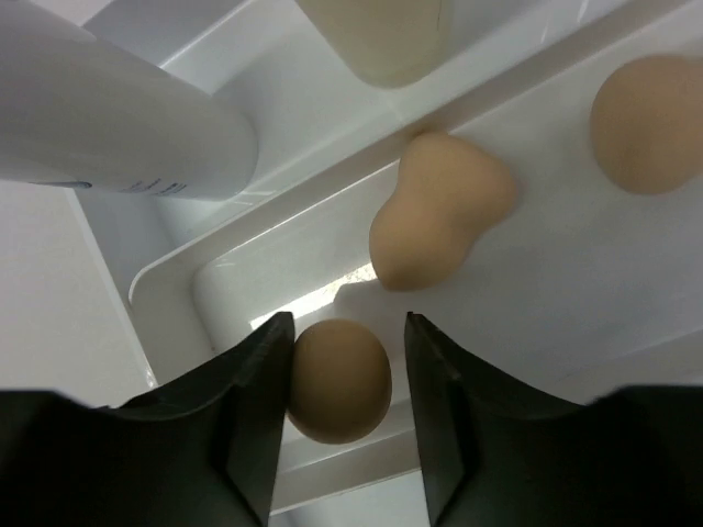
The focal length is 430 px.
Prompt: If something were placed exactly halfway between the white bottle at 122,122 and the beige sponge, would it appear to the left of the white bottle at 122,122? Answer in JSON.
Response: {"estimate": "no"}

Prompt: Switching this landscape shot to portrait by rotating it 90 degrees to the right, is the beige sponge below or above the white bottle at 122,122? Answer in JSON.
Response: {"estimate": "below"}

